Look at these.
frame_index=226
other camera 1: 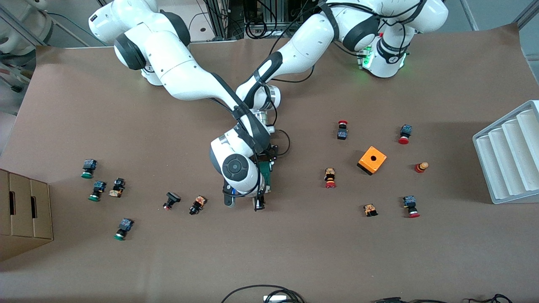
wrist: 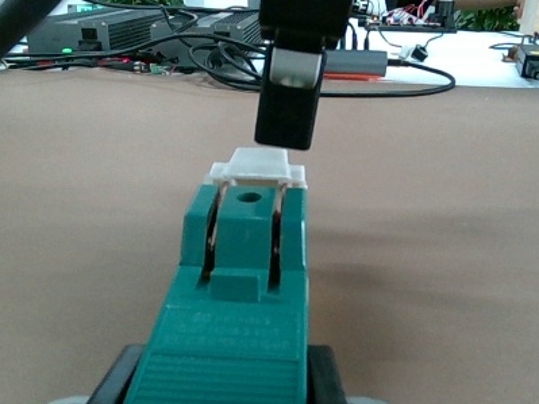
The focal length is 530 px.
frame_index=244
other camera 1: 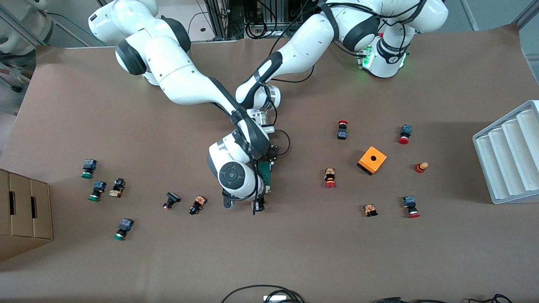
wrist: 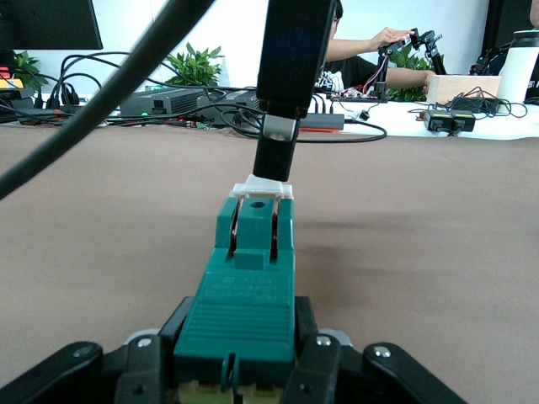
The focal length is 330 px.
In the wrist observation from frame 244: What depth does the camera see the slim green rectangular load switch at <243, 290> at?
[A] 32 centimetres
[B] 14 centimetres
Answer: [B] 14 centimetres
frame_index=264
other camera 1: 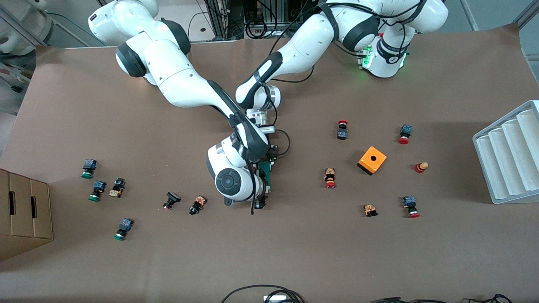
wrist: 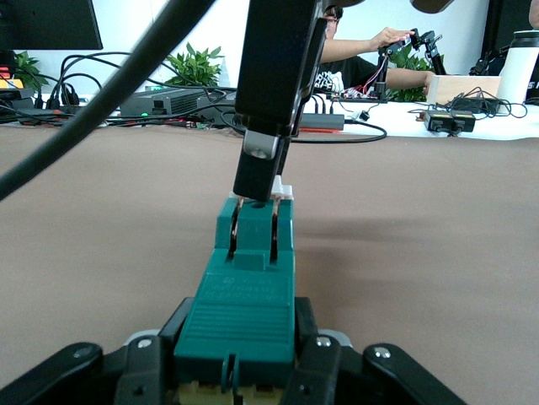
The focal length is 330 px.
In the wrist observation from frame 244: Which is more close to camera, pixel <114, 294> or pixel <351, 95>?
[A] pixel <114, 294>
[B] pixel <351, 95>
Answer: [A] pixel <114, 294>
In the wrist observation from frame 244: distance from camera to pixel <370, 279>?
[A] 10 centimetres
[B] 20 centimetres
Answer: [B] 20 centimetres
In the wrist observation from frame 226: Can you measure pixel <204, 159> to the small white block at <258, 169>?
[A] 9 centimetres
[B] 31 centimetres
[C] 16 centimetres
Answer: [C] 16 centimetres
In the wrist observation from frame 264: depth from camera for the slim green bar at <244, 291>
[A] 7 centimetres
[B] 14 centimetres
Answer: [B] 14 centimetres
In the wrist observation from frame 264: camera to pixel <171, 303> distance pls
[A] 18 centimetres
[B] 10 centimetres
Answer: [A] 18 centimetres
